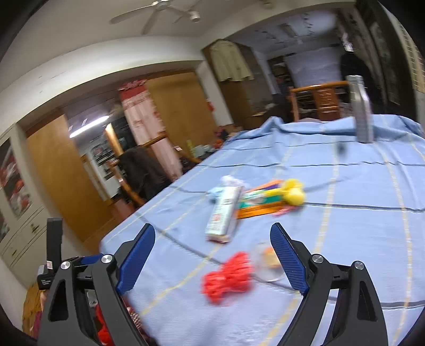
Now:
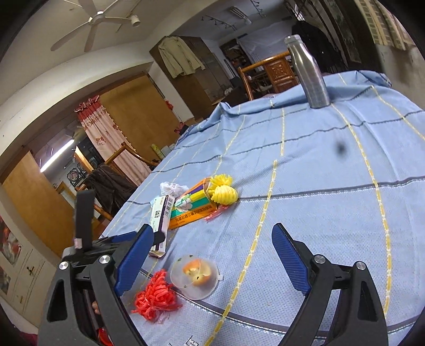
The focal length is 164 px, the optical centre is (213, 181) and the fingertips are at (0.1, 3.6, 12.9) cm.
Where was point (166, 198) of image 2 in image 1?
[238, 189]
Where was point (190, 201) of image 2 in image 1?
[263, 196]
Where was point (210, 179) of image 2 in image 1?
[283, 181]
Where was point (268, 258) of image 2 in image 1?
[328, 250]
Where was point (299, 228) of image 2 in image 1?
[352, 230]
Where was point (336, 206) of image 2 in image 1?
[377, 218]
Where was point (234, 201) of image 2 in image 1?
[300, 204]
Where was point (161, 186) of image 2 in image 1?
[224, 178]
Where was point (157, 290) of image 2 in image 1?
[239, 269]
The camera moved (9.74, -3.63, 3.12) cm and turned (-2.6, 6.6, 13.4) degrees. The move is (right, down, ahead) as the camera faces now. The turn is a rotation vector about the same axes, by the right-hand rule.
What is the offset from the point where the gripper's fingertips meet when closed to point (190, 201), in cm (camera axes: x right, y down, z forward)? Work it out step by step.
Match in image 1: (263, 196)
Lens distortion: small
Corrected for the turn = (263, 196) rotated by (2.6, -6.6, -13.4) degrees = (244, 179)
Shift in x = 244 - 190 = 54 px
Pixels from centre = 244 - 213 = 31 px
Depth = (focal length × move right - pixels from centre × move ahead) / shift = (164 × 9.74 - 31 × 3.12) / 54 = (1597.36 - 96.72) / 54 = 1500.64 / 54 = 27.8 cm
Right of the camera = (x - centre x) × depth / focal length = (190 - 213) × 27.8 / 164 = -3.9 cm
Down from the camera = (y - centre y) × depth / focal length = (201 - 181) × 27.8 / 164 = 3.4 cm
From the fingertips = (right, down, depth) - fingertips = (-3.9, 3.4, 27.8) - (0.1, 3.6, 12.9) = (-4.0, -0.2, 14.9) cm
Between the fingers? no
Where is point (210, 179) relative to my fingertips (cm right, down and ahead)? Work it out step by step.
Match in image 1: (283, 181)
Lens distortion: too large to triangulate
Estimated depth ≈ 27.6 cm
Right of the camera = (x - centre x) × depth / focal length = (210 - 213) × 27.6 / 164 = -0.5 cm
Down from the camera = (y - centre y) × depth / focal length = (179 - 181) × 27.6 / 164 = -0.3 cm
From the fingertips = (right, down, depth) - fingertips = (-0.5, -0.3, 27.6) - (0.1, 3.6, 12.9) = (-0.6, -3.9, 14.7) cm
Between the fingers? no
